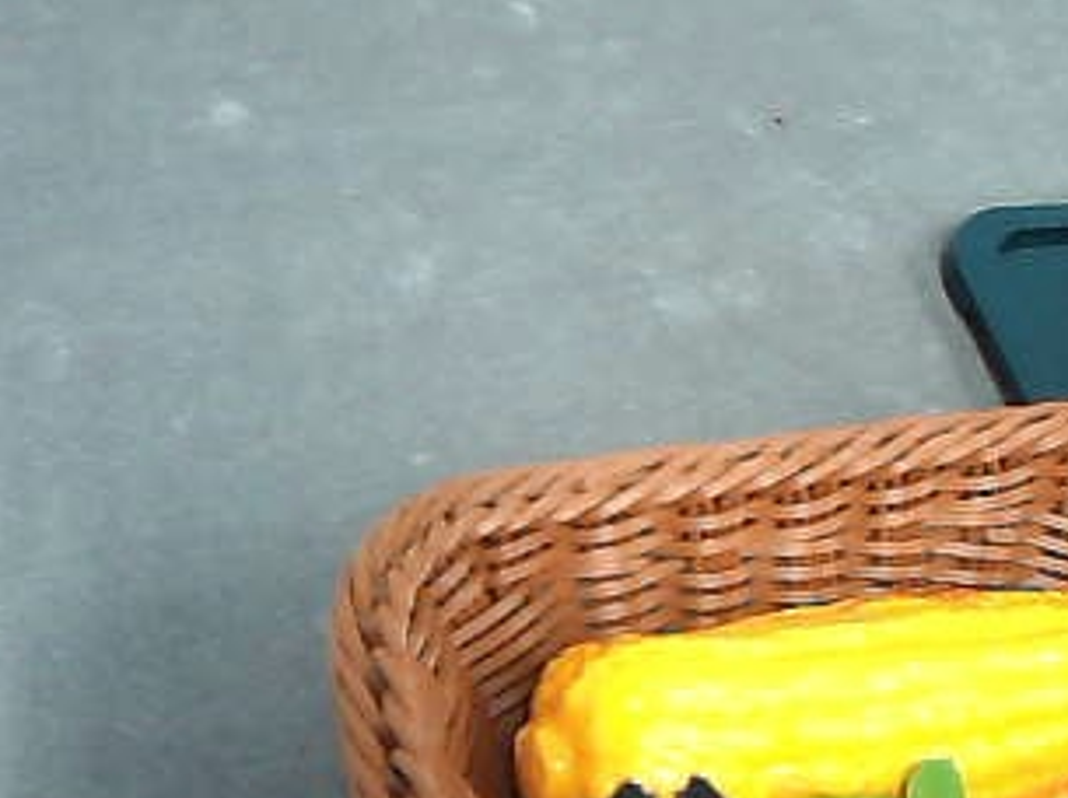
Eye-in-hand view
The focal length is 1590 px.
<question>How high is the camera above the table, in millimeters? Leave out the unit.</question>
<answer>292</answer>
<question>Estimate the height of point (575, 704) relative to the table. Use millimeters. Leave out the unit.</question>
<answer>59</answer>
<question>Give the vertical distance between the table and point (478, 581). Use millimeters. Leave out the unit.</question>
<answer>54</answer>
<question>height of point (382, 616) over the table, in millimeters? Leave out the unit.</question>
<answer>68</answer>
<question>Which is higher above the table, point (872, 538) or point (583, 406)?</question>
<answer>point (872, 538)</answer>
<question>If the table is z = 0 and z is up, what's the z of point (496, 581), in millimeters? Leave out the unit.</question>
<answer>53</answer>
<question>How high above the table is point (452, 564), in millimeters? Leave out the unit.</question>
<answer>58</answer>
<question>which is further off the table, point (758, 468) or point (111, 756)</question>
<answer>point (758, 468)</answer>
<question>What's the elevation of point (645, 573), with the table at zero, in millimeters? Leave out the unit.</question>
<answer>46</answer>
